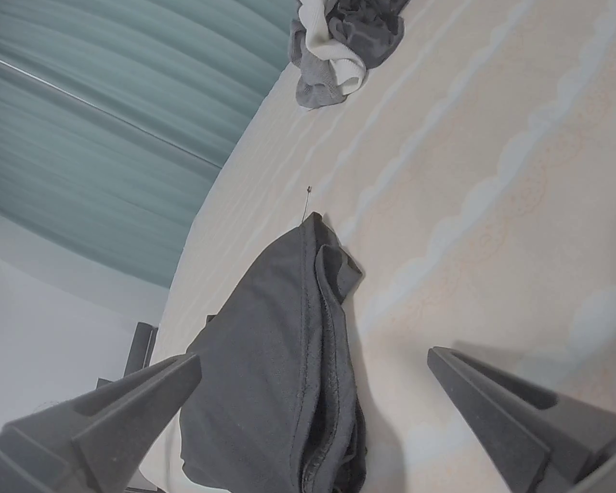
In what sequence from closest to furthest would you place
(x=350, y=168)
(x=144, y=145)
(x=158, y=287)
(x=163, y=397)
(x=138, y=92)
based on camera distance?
(x=163, y=397), (x=350, y=168), (x=138, y=92), (x=144, y=145), (x=158, y=287)

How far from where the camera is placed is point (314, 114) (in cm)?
36.5

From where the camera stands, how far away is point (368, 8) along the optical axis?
0.245m

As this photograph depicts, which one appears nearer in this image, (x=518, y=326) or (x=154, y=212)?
(x=518, y=326)

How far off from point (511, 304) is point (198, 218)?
1493mm

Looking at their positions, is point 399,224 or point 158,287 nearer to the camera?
point 399,224

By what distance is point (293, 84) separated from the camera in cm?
64.2

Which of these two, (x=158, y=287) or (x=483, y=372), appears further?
(x=158, y=287)

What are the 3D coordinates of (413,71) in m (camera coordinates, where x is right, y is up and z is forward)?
(0.099, 0.161, 0.191)

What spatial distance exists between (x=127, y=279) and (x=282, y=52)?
2534mm

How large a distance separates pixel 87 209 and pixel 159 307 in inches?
47.08

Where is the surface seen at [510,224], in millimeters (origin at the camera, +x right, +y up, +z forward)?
(91, 9, 93)

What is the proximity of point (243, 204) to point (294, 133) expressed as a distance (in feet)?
0.628

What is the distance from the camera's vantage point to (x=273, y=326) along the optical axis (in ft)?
0.664

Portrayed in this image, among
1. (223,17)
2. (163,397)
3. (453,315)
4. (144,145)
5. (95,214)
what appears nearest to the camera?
(163,397)

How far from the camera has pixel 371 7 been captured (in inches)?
9.74

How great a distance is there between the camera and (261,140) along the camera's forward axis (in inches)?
26.29

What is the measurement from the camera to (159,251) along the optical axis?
2143 millimetres

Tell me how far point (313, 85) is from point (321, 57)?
0.058 m

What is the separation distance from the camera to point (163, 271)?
2328mm

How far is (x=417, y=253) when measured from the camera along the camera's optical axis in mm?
134

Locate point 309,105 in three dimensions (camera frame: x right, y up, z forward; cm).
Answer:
(0.3, 22.4, 36.2)

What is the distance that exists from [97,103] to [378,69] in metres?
1.922
